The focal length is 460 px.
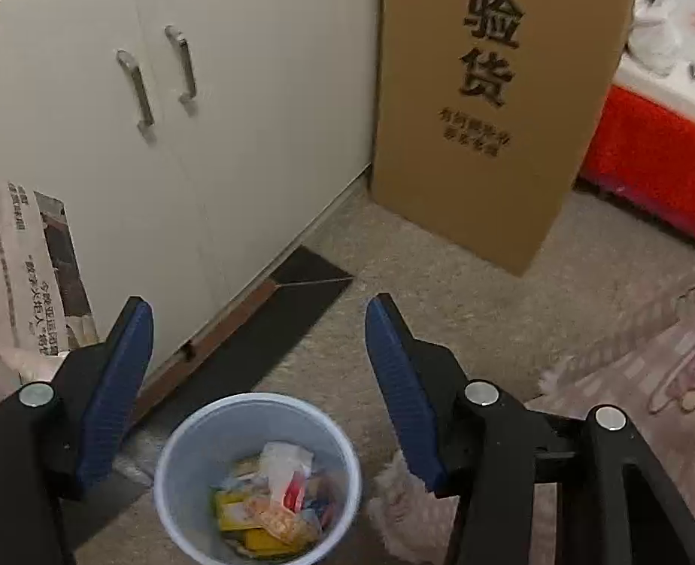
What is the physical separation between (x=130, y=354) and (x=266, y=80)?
620 millimetres

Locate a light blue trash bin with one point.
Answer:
[180, 506]

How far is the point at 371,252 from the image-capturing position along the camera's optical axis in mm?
1065

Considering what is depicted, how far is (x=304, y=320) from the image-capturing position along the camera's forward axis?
956 mm

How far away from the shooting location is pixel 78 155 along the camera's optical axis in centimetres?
42.4

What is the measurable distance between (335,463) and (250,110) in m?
0.516

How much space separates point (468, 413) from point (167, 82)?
1.712ft

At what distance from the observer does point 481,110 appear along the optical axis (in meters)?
0.804

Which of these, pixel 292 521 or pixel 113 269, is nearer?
pixel 113 269

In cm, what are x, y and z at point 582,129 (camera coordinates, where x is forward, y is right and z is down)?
(72.3, 43.2, -24.3)

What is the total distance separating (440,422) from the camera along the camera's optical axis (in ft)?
0.273

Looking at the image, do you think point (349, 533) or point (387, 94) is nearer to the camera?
point (349, 533)

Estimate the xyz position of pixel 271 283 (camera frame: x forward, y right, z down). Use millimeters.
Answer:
(999, -162, 2)

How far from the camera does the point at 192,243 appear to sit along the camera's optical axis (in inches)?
26.99

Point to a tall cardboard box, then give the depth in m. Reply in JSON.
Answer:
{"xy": [498, 47], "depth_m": 0.694}

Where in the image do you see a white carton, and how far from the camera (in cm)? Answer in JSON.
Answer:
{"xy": [283, 476], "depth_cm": 67.5}

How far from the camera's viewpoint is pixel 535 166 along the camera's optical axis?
0.831 metres

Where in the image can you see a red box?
(686, 168)

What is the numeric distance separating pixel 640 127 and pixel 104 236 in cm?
117.8

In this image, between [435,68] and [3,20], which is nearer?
[3,20]

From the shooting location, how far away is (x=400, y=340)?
0.104 m
